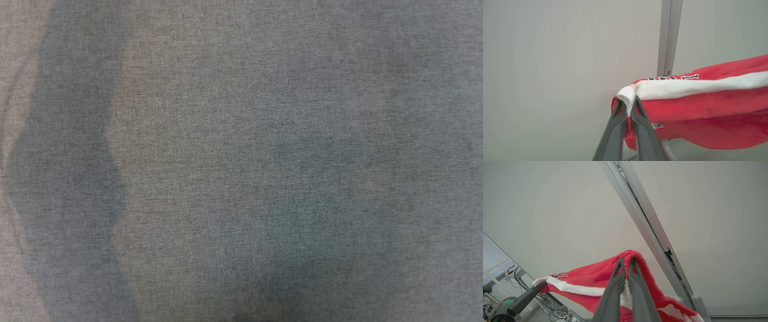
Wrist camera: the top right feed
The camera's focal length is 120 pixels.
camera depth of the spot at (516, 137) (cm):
32
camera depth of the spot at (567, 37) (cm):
25
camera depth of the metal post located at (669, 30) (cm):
34
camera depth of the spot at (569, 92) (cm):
31
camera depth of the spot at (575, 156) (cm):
45
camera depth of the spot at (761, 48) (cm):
55
